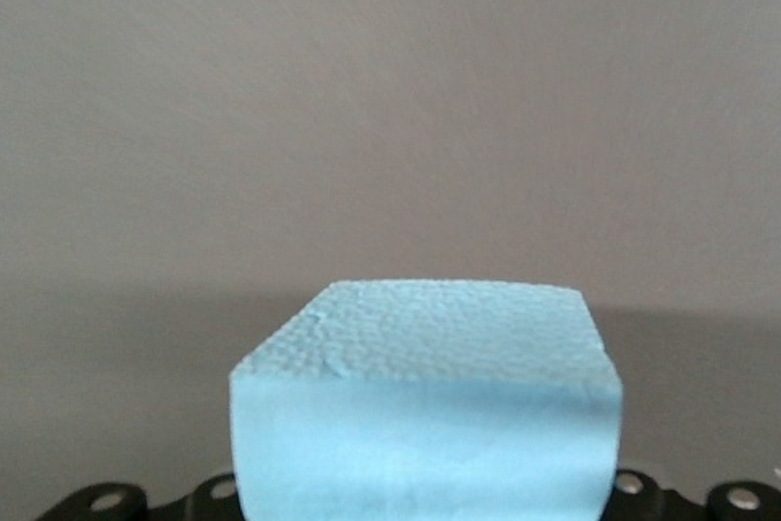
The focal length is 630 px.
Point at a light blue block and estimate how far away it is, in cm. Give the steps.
Pixel: (426, 426)
Endpoints: (231, 422), (617, 439)
Span in the image = sqrt((617 - 231)^2 + (439 - 422)^2) = 386 px
Actual span ≈ 5.8 cm
Depth = focal length * actual span / span in the image = 630 * 5.8 / 386 = 9.5 cm
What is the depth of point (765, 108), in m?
0.226
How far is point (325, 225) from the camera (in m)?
0.246
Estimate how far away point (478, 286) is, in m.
0.160
